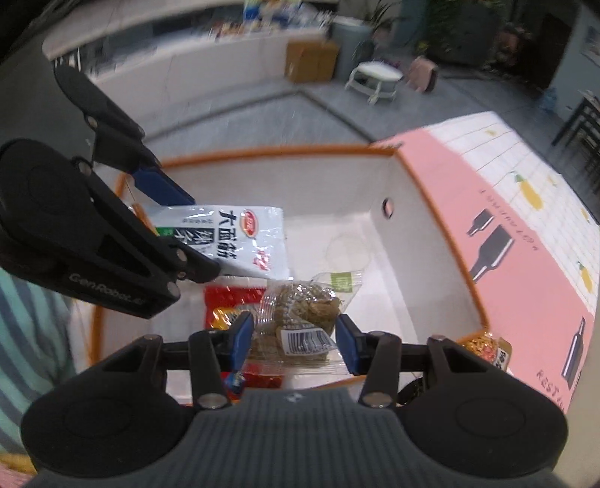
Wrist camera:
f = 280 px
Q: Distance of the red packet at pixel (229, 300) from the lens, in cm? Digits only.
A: 27.4
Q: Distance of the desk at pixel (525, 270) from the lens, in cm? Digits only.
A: 36.2
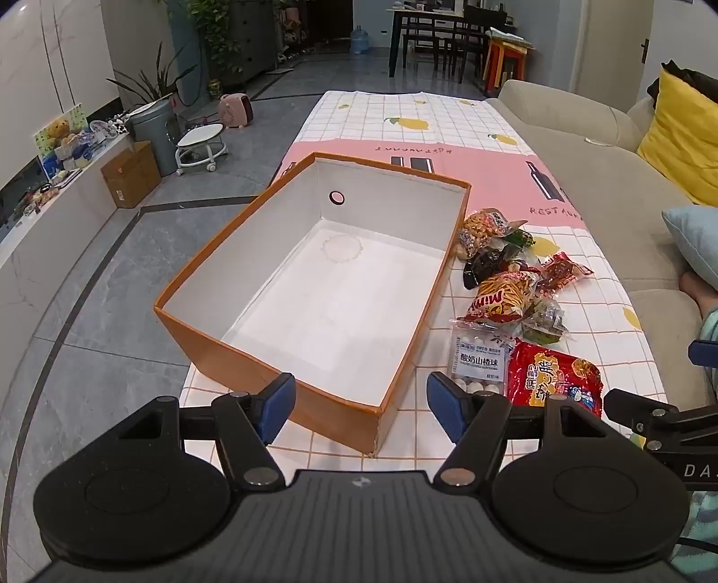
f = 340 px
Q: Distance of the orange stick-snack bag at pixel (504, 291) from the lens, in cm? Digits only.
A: 33.5
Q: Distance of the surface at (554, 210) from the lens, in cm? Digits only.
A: 52.4
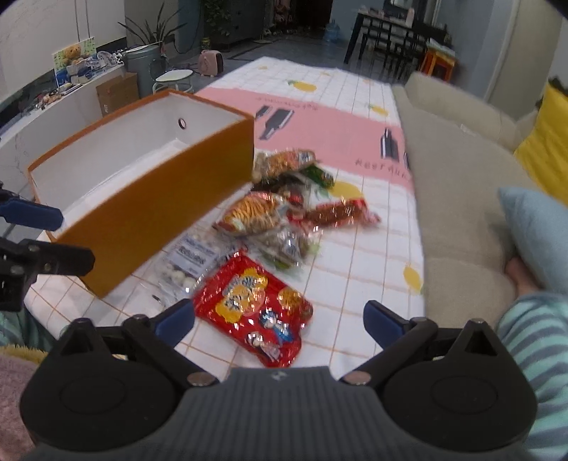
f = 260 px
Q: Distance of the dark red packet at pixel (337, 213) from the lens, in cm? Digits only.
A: 38.0
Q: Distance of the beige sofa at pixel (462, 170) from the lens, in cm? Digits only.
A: 53.0
